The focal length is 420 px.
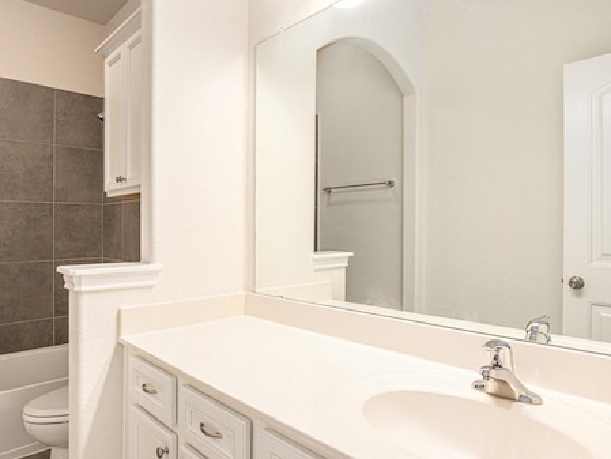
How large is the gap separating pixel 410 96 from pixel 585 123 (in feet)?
1.73

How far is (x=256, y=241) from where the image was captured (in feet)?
6.18

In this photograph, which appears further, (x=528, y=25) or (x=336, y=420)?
(x=528, y=25)

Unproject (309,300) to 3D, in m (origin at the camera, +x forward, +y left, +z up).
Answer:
(1.68, -0.01, -0.28)

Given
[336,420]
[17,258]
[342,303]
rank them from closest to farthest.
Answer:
[336,420] → [342,303] → [17,258]

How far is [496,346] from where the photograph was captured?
100 centimetres

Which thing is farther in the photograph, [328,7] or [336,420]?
[328,7]

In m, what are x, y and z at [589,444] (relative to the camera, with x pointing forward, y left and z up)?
(0.79, -0.53, -0.40)

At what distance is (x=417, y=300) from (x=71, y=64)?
2.97m

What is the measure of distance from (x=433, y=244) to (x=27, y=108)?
282cm

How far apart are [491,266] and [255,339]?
81cm

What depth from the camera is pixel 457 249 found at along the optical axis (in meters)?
1.28

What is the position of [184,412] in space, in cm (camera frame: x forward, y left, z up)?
(117, 34, -51)

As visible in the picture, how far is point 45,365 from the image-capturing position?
276 cm

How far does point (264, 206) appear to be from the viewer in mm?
1882

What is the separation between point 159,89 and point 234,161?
434 mm

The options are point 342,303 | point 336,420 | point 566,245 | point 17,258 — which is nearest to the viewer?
point 336,420

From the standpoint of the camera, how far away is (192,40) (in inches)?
67.9

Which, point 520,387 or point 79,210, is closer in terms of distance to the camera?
point 520,387

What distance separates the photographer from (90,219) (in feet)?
10.1

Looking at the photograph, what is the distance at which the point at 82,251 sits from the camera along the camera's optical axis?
9.96 feet

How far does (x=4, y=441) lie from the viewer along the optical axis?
2176 mm

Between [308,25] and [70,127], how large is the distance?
6.95 ft
